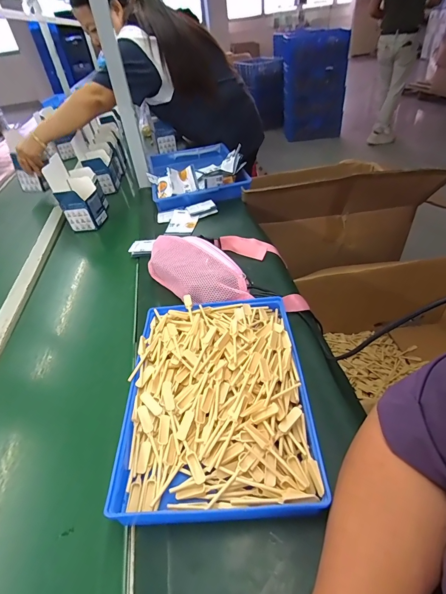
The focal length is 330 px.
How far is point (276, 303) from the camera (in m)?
0.431
